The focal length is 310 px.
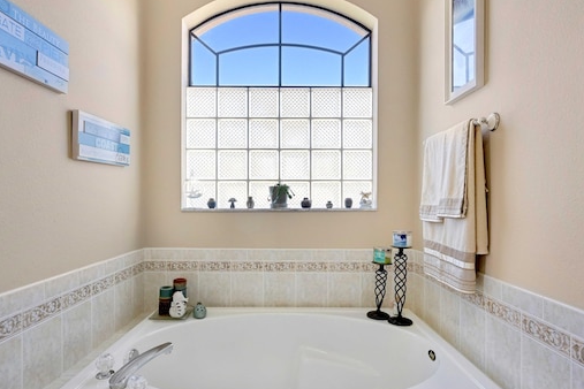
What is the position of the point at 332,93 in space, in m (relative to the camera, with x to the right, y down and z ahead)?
(0.29, -0.73, 2.29)

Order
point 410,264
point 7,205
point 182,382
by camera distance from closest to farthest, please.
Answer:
point 7,205 < point 182,382 < point 410,264

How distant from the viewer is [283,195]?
208 centimetres

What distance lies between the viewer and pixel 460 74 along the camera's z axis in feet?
4.93

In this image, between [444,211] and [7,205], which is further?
[444,211]

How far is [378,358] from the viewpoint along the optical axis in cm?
172

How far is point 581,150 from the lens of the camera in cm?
87

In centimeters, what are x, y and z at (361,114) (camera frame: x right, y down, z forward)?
(50, -58, 228)

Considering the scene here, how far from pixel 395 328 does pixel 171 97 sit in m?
1.99

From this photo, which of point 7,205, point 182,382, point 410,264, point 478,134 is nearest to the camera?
point 7,205

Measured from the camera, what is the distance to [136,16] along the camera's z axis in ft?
6.47

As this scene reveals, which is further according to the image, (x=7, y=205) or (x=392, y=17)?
(x=392, y=17)

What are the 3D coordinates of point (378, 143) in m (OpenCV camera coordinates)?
(0.57, -0.34, 2.08)

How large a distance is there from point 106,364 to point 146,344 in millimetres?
410

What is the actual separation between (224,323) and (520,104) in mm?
1787

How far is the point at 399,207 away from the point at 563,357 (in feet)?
4.00

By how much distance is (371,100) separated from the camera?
7.42 feet

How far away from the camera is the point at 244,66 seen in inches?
91.2

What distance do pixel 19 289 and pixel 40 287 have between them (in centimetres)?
10

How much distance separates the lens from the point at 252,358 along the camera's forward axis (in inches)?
71.9

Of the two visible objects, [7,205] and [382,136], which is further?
[382,136]

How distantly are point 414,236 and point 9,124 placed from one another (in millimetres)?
2066

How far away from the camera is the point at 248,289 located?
2.01 metres
